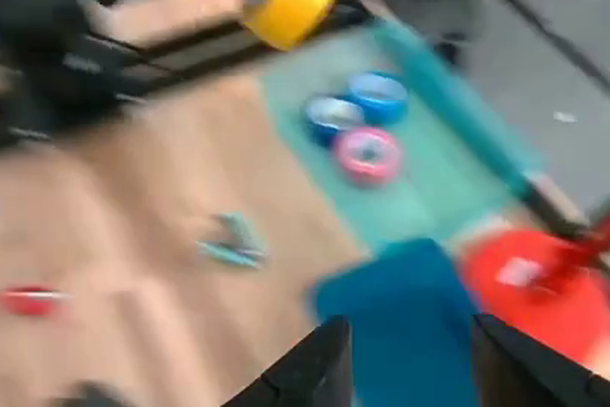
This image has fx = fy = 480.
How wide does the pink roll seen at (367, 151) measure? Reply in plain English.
70mm or so.
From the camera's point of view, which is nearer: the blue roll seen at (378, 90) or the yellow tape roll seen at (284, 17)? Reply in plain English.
It looks like the yellow tape roll is nearer.
